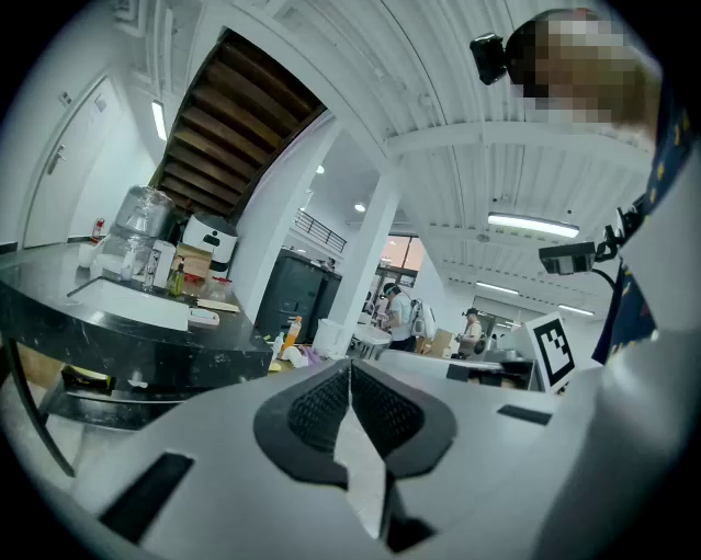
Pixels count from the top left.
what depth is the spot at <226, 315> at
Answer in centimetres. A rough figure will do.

Its depth is about 65 cm.

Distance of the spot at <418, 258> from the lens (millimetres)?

The depth is 5726 mm.

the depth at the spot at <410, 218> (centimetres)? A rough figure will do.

Its depth is about 254 cm.

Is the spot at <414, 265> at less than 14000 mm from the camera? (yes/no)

yes

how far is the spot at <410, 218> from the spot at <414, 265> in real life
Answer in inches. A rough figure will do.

About 138 in apart.

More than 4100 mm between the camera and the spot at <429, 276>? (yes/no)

yes

